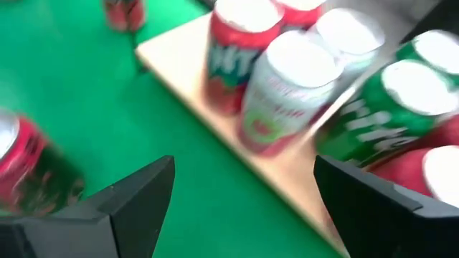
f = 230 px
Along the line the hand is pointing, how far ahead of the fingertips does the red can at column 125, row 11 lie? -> In the gripper's forward direction, the gap from the tips to the red can at column 125, row 11 measures 30 centimeters.
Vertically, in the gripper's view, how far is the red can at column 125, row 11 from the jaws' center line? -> In the gripper frame, the red can at column 125, row 11's up/down displacement from the approach line is 10 centimeters up.
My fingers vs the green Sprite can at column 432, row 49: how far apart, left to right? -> For the fingers to line up with the green Sprite can at column 432, row 49, the hand should shift 18 centimeters to the right.
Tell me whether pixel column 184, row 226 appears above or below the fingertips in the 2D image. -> In the 2D image, pixel column 184, row 226 is below the fingertips.
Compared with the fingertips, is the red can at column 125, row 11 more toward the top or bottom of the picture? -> The red can at column 125, row 11 is closer to the top edge than the fingertips.
